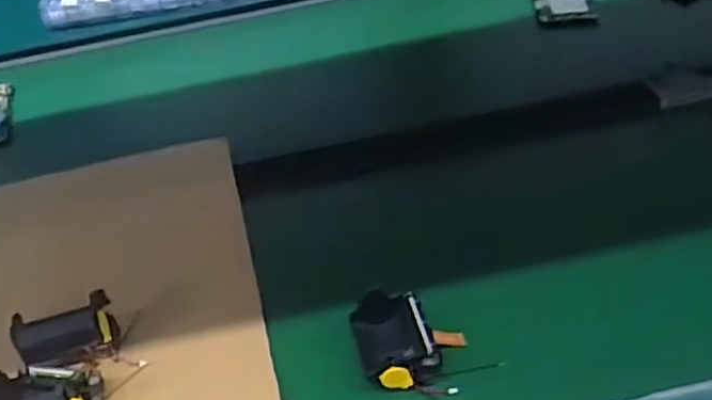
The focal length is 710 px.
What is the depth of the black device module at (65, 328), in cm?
54.9
